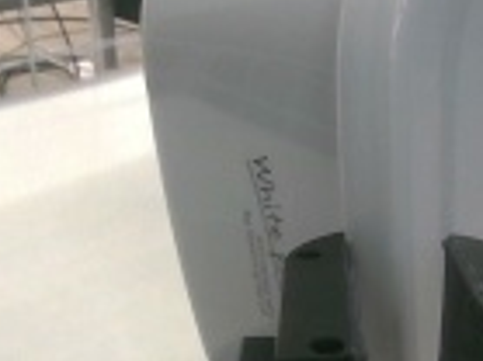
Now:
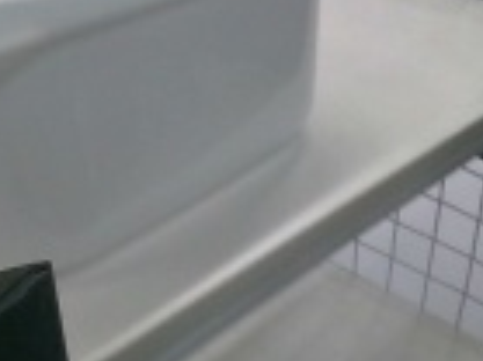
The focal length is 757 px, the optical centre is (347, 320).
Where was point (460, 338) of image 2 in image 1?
out of view
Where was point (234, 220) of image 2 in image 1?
hidden
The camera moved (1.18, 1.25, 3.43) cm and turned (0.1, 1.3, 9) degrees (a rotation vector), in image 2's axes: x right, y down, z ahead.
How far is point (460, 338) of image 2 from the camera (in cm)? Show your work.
Match in image 1: out of view, so can't triangulate
Depth by eye ≈ 43.5 cm
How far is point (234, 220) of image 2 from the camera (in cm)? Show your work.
Match in image 1: hidden, so can't triangulate
Depth by eye ≈ 18.9 cm
